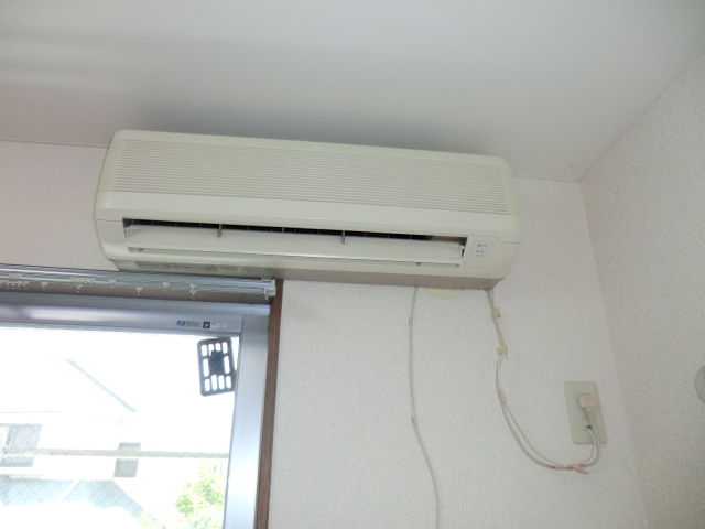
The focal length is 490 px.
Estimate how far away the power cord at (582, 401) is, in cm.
97.9
